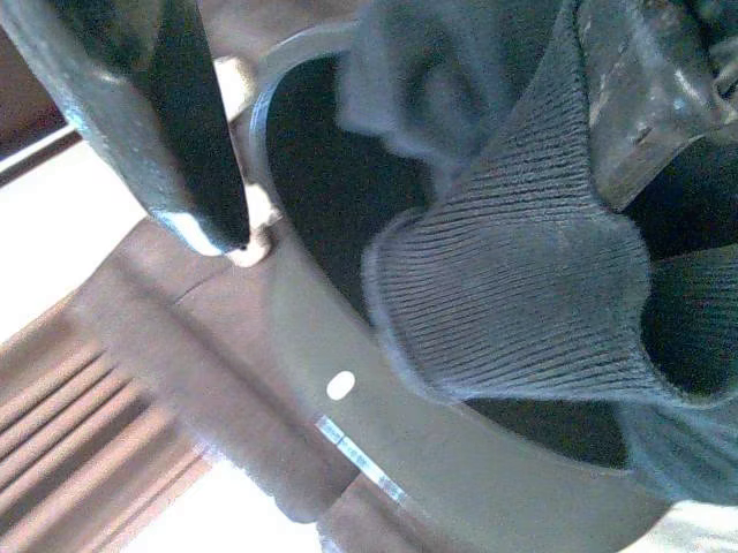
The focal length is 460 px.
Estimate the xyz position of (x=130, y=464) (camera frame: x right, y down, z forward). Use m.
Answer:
(-0.593, 0.460, 1.121)

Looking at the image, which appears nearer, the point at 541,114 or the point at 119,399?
the point at 541,114

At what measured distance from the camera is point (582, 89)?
6.5cm

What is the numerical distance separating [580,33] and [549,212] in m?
0.026

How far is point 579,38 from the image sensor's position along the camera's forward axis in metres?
0.065

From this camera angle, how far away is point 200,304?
1020 millimetres

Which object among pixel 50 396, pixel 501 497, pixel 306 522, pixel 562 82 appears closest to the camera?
pixel 562 82

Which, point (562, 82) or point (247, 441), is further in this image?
point (247, 441)

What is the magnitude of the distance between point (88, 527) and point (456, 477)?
3.515ft

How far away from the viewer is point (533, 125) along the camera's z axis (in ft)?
0.234

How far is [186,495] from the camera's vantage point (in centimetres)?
110.2

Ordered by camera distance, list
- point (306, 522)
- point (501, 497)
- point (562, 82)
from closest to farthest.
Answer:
1. point (562, 82)
2. point (501, 497)
3. point (306, 522)

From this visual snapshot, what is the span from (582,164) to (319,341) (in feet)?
1.383

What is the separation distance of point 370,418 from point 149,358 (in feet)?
2.305

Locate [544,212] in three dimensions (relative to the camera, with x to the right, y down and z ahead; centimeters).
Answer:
(2.9, -1.1, 7.6)

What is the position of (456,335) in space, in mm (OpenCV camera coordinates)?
(18, 12, 95)

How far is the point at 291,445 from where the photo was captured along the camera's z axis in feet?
3.033

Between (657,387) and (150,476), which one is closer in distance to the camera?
(657,387)

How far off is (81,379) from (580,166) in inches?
55.03

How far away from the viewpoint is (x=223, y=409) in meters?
0.947

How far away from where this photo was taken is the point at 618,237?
0.226ft

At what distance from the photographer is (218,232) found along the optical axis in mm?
85

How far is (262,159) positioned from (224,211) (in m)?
0.237
